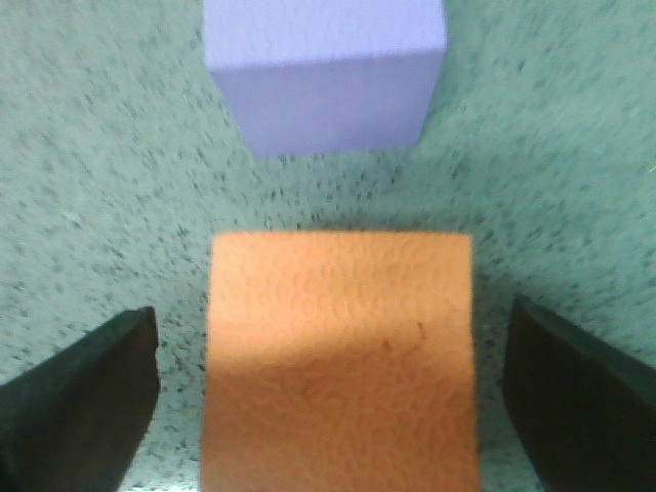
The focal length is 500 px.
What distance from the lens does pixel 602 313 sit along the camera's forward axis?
16.4 centimetres

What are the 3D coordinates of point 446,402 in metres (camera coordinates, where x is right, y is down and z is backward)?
(0.024, 0.036, -0.102)

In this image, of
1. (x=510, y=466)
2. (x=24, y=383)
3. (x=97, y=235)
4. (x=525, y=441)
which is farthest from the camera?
(x=97, y=235)

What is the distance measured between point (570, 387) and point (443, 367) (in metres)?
0.025

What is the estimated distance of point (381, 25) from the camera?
0.123m

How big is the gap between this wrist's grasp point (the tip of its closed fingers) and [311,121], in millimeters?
74

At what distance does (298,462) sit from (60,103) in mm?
163

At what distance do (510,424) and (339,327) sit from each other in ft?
0.273

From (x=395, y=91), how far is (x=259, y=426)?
90mm

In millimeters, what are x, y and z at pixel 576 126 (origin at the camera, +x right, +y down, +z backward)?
(87, -35, -179)

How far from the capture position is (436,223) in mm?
174

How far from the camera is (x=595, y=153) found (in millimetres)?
177

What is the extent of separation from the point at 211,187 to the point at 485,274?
0.100 meters

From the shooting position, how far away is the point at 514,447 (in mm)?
156

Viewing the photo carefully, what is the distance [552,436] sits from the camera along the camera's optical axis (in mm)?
92

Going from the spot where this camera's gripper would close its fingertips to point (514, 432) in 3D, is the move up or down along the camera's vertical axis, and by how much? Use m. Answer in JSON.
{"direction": "down", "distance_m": 0.030}

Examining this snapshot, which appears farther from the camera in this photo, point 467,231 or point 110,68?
point 110,68

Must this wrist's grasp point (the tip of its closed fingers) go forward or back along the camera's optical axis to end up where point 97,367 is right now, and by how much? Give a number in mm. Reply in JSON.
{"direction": "back", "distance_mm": 30}

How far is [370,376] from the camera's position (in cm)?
10.4

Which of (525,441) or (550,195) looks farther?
(550,195)

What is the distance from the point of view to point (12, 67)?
199 mm

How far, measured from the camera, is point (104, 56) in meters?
0.197

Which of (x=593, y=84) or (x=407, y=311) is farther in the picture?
(x=593, y=84)

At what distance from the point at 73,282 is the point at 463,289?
136 millimetres

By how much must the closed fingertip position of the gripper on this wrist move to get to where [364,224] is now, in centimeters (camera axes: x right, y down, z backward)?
(1.3, -3.3, -5.9)

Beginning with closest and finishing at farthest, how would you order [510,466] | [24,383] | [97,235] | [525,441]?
[24,383] < [525,441] < [510,466] < [97,235]

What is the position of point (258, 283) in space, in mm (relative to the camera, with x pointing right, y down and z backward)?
(-15, 13, -111)
